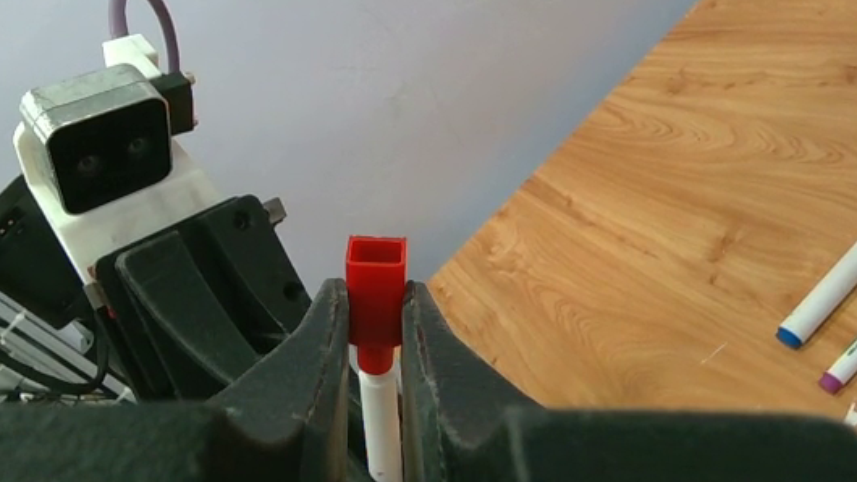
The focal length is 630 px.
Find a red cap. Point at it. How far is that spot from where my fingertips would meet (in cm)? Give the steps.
Where the fingertips would meet: pixel (356, 294), depth ≈ 14.9 cm
Red cap: pixel (375, 259), depth ≈ 14.1 cm
Forward = object depth - fingertip depth = 14.1 - 14.9 = -0.8 cm
Right of the fingertips ≈ 0.5 cm
Down from the fingertips ≈ -0.9 cm
Total distance = √(forward² + right² + down²) = √((-0.8)² + 0.5² + (-0.9)²) = 1.3 cm
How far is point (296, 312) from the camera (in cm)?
21.7
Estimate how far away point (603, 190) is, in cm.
64.8
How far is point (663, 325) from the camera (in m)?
0.471
